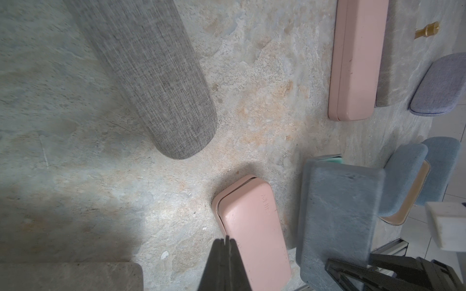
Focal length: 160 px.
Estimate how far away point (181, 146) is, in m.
0.12
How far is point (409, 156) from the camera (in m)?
0.32
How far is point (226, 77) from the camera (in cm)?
17.0
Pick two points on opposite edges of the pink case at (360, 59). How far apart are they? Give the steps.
Real size ≈ 6.8 cm
Opposite edges: (332, 57), (380, 62)
Size in pixels = √((380 - 332)² + (62 - 57)²) = 48 px
